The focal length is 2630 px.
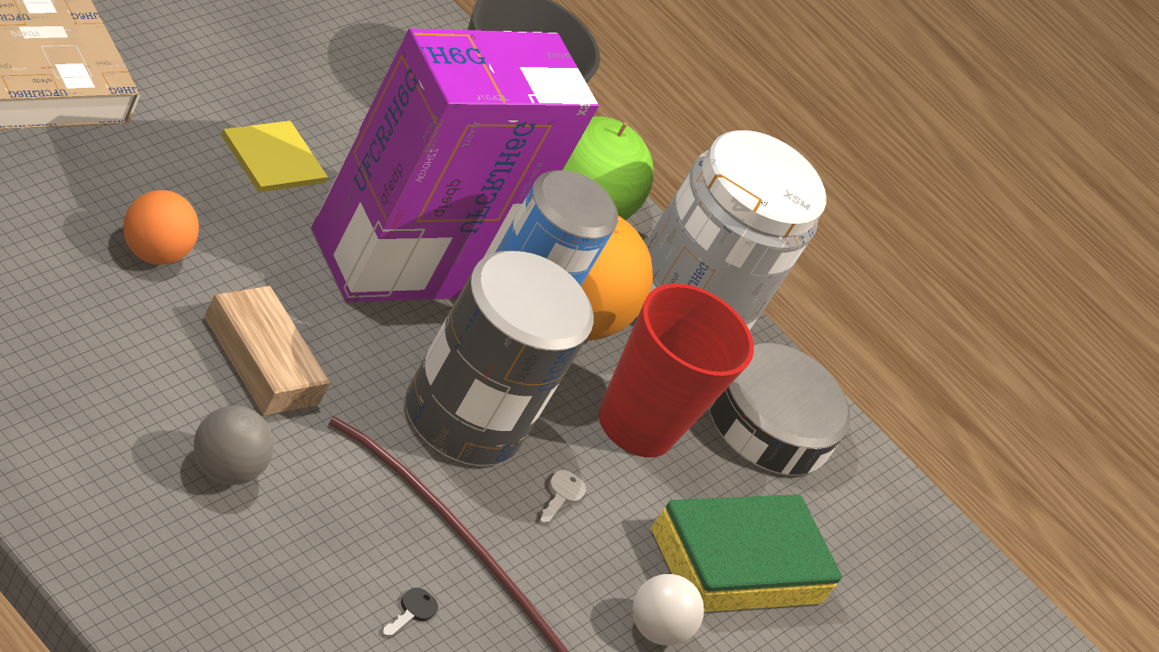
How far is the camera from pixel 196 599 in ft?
4.47

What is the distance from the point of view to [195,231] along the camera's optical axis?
4.928 feet

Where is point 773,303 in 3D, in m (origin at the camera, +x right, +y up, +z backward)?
(0.232, 0.026, -3.142)

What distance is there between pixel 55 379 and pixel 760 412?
1.405 ft

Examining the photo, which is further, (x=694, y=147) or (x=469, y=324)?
(x=694, y=147)

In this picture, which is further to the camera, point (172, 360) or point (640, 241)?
point (640, 241)

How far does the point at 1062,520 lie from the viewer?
10.136ft

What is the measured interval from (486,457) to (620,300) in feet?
0.46

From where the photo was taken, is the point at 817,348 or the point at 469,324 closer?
the point at 469,324

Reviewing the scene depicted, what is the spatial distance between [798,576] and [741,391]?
134 mm

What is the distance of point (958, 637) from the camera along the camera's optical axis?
5.195 ft

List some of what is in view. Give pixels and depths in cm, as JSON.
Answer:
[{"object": "jar", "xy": [739, 221], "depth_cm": 159.8}, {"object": "block", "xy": [266, 349], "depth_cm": 147.5}]

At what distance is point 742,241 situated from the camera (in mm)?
1599

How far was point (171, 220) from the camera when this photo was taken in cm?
148.9

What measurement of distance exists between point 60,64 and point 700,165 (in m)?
0.39

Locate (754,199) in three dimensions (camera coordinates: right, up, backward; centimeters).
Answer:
(10.6, 7.6, -159.3)

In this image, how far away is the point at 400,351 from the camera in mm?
1552

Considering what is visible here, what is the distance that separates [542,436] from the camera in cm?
155.3
